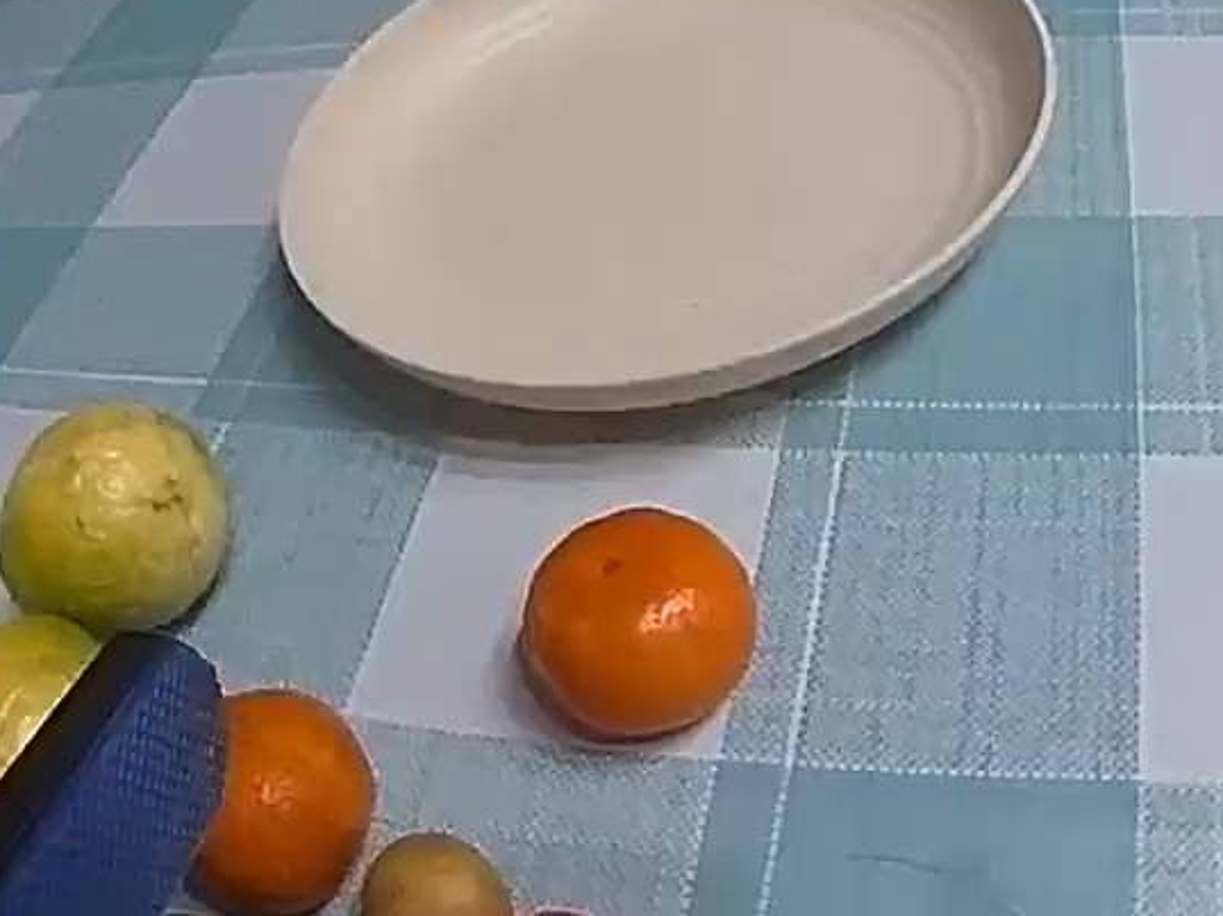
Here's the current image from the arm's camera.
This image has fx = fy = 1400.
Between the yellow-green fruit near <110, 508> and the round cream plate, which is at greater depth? I'd go with the round cream plate.
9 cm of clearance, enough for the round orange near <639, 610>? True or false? True
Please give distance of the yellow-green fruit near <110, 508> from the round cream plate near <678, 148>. ~17.1 cm
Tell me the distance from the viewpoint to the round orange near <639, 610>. It's 22.8 cm away.
